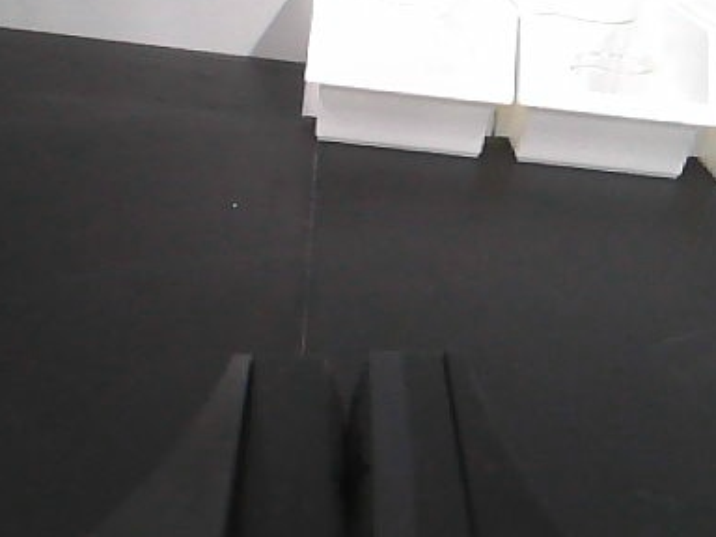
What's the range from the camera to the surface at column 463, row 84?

About 66.5 centimetres.

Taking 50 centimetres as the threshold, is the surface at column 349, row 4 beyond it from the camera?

Yes

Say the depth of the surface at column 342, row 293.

Estimated at 50.5 centimetres.

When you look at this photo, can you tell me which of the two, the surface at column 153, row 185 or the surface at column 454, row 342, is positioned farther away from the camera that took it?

the surface at column 153, row 185

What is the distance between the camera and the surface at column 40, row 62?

That's 78.2 centimetres.

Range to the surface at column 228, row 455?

About 9.4 centimetres.

